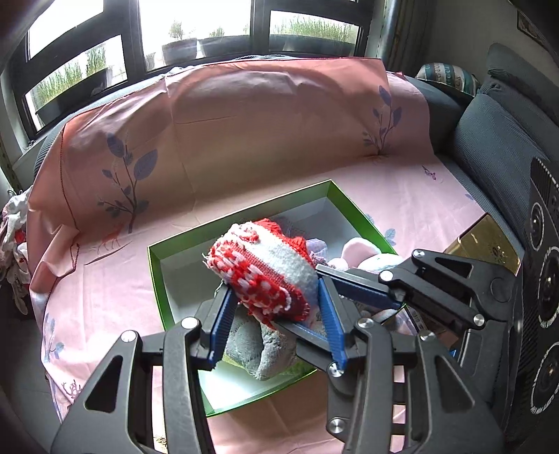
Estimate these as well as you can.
What's the range from the camera to the spot at pixel (205, 63)?
A. 187 centimeters
B. 74 centimeters
C. 46 centimeters
D. 117 centimeters
Answer: B
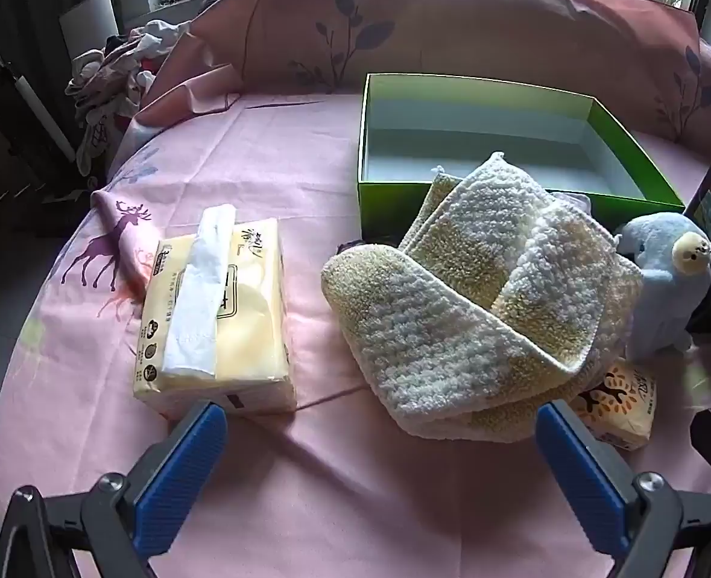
What's the range from the camera to the spot at pixel (263, 324)?
A. 19 centimeters
B. 7 centimeters
C. 12 centimeters
D. 32 centimeters
Answer: A
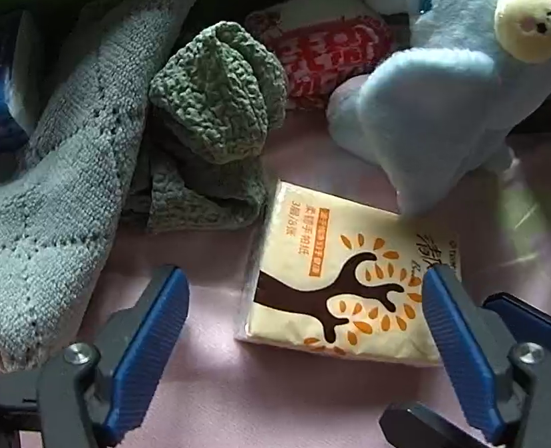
What's the range from the camera to the spot at pixel (415, 82)?
A. 22 centimeters
B. 11 centimeters
C. 46 centimeters
Answer: B
